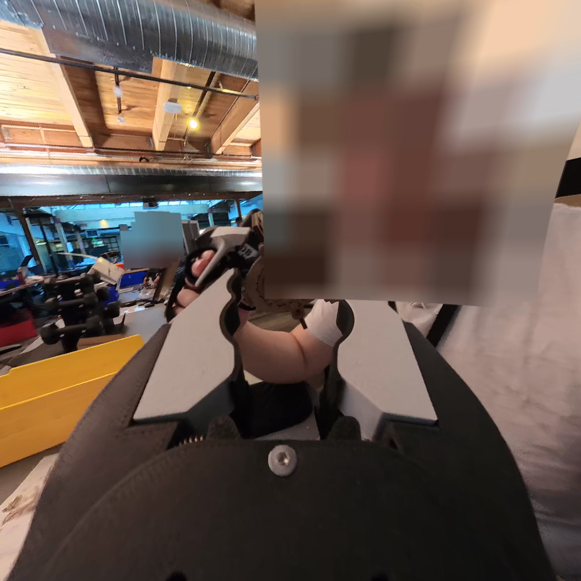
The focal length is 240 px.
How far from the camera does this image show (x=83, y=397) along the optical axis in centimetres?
43.4

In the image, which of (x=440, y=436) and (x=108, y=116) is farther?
(x=108, y=116)

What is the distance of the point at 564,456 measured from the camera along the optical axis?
23.0cm

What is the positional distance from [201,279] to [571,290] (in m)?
0.32

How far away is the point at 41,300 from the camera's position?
4.70 metres

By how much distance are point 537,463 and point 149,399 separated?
36.9 centimetres

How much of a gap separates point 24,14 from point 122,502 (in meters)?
2.91

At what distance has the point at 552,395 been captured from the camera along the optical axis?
223 mm

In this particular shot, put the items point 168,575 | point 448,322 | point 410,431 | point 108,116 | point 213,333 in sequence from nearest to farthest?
point 168,575 < point 410,431 < point 213,333 < point 448,322 < point 108,116

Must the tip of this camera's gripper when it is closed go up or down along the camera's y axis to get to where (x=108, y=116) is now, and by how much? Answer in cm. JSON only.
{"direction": "up", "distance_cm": 314.1}

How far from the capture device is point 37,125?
4407mm

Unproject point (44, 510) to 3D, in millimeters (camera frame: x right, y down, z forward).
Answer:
(-47, 42, 47)

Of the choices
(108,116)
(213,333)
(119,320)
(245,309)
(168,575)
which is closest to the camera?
(168,575)

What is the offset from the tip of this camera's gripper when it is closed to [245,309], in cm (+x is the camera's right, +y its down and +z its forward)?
(-4.9, 3.6, 11.6)

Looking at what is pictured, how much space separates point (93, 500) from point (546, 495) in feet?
1.33

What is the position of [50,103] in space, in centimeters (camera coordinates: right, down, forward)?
(-381.3, -297.7, 387.1)

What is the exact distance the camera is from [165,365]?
0.247ft

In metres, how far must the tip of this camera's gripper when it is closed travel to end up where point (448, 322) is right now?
0.27

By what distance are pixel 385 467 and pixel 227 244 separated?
0.19m

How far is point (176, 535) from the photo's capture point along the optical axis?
4.1cm

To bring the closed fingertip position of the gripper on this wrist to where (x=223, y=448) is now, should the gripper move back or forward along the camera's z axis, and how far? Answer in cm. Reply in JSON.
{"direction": "back", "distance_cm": 10.1}

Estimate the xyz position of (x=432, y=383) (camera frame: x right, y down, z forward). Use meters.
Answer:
(0.040, 0.027, 0.069)

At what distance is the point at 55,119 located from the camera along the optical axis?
14.207 ft

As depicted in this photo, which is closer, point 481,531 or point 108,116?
point 481,531

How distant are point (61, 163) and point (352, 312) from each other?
6563 mm

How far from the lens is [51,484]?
50 millimetres

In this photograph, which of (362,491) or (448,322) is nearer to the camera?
(362,491)
